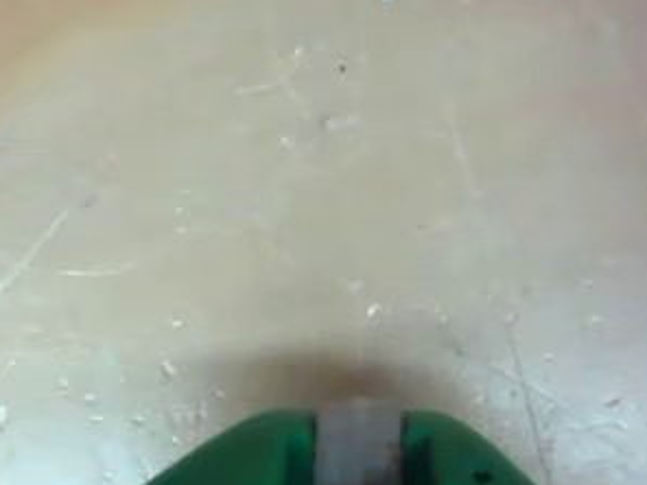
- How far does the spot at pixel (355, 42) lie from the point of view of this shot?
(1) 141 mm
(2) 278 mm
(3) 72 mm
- 1
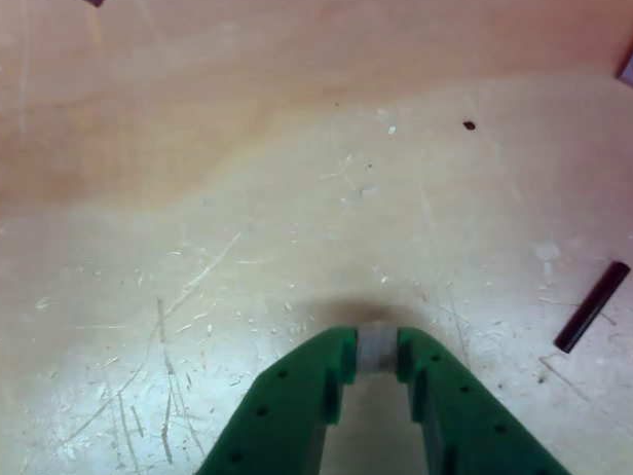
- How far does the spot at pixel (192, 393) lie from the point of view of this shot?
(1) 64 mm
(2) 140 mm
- 2
